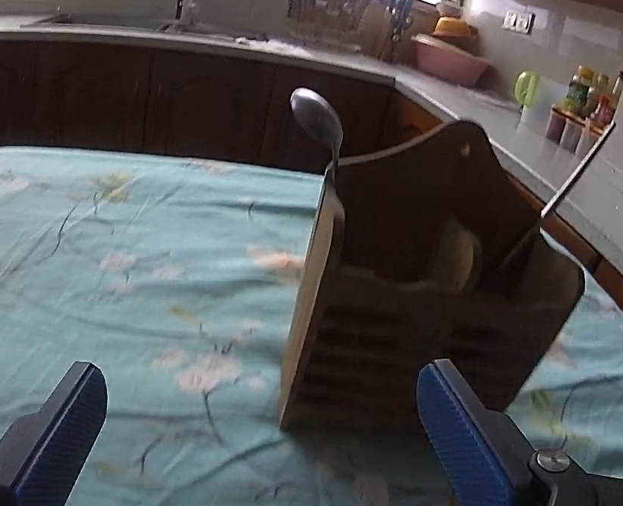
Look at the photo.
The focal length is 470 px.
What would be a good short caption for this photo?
Utensil holder on a flowered cloth
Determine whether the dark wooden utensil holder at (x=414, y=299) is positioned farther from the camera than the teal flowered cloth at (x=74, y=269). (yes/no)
No
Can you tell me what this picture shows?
Two gripper fingers face a brown holder with a spoon and another long utensil in it, standing on a light blue flowered cloth in a kitchen.
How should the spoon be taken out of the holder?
Grip it gently by the part sticking out and lift it straight up so the holder doesn't tip over.
